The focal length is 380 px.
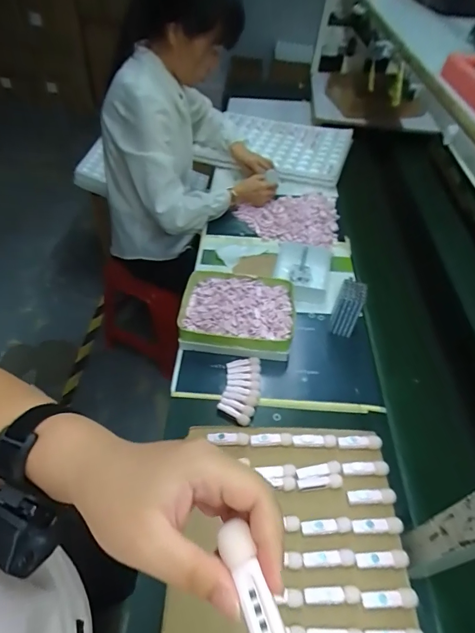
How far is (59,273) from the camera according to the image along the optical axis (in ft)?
6.17

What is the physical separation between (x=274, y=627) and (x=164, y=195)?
93.2 cm

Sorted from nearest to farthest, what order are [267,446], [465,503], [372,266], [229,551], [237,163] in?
1. [229,551]
2. [465,503]
3. [267,446]
4. [372,266]
5. [237,163]

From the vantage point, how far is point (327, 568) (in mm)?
476

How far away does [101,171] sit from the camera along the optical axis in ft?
5.28

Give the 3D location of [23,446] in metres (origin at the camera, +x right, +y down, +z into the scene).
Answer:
(-0.141, 0.085, 0.253)

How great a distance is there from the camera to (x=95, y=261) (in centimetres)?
188.2

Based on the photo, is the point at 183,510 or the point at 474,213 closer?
the point at 183,510

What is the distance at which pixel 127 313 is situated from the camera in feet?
5.63

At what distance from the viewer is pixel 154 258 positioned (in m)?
1.22

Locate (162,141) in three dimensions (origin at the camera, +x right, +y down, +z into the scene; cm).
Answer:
(-18.9, -44.4, 97.6)

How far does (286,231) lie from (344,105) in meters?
0.66

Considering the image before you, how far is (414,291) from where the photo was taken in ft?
3.48

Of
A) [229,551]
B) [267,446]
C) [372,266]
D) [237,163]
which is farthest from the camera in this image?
[237,163]

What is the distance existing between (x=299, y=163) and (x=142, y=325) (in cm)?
92.1

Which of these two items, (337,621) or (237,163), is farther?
(237,163)

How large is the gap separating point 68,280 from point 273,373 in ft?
4.66

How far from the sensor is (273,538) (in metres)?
0.19

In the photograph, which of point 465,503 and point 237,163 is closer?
point 465,503

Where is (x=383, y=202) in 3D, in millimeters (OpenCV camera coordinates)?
(438, -340, 1151)

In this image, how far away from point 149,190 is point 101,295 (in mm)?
906

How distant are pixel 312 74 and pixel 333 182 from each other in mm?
688

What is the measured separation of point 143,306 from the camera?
1.68 metres
